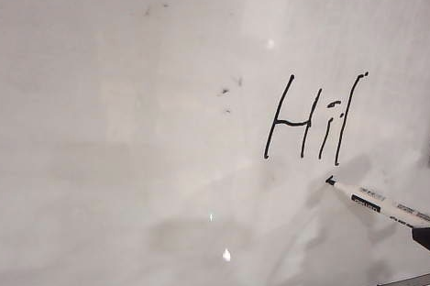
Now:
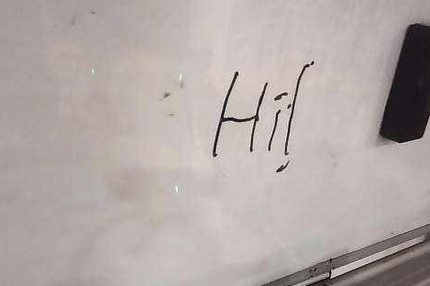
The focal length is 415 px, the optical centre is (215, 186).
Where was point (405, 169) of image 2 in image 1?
out of view
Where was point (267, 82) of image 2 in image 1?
[321, 88]
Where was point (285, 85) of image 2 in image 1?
[339, 93]
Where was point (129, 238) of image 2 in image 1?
[179, 233]
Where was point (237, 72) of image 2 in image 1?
[292, 75]
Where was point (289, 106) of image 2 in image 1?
[341, 115]
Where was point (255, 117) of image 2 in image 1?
[307, 123]
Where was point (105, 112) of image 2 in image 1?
[168, 102]
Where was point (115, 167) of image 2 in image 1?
[172, 158]
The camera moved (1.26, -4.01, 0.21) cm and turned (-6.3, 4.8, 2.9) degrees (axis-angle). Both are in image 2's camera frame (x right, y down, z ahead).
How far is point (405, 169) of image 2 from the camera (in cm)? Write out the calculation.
Match in image 1: out of view, so can't triangulate
Estimated depth ≈ 56.9 cm
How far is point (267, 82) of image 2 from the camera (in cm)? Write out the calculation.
Match in image 1: (321, 88)
Lens distortion: small
With the camera's turn undone = (321, 88) rotated by (6.3, -4.8, -2.9) degrees = (281, 36)
Shift in y = 36 − 82 = -46 px
Pixels from centre = 36 − 186 = -150 px
Depth = (focal length × move down − pixels from centre × move ahead) ÷ shift = (415 × (-4.01) − (-150) × 0.21) ÷ (-46) = (-1664.15 − (-31.5)) ÷ (-46) = -1632.65 ÷ (-46) = 35.5 cm
